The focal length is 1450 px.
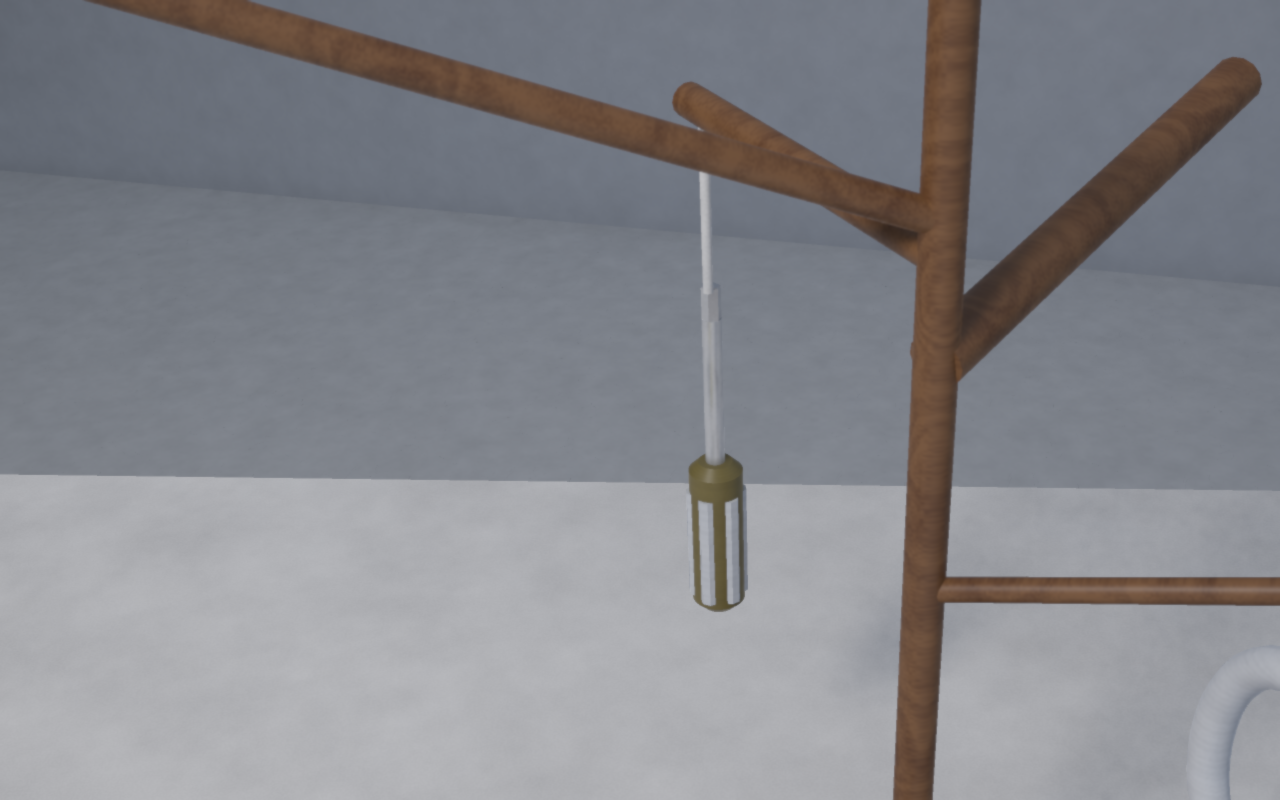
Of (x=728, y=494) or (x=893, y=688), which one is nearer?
(x=728, y=494)

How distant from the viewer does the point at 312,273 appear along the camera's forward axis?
3121mm

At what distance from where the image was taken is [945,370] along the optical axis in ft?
1.02

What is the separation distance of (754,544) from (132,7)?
0.45m

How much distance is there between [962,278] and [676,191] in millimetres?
2919

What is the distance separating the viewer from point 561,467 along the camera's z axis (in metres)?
2.33

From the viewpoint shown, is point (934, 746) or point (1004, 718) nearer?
point (934, 746)

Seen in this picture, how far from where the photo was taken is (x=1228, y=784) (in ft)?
1.17

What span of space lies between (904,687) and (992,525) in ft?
1.05

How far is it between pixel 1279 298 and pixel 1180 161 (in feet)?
8.69

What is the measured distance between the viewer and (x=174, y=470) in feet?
7.83

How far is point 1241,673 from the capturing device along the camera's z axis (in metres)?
0.33

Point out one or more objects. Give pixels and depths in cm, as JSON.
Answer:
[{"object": "screwdriver", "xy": [716, 488], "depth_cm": 42.6}]

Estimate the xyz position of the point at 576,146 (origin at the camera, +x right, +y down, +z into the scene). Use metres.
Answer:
(-0.142, -0.565, 3.228)

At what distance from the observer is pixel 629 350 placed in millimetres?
2707

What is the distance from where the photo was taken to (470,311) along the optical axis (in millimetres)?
2901

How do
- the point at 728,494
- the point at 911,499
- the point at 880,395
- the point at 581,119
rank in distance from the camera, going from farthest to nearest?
the point at 880,395 → the point at 728,494 → the point at 911,499 → the point at 581,119

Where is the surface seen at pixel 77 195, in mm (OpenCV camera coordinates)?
(-1421, -517, 3660)
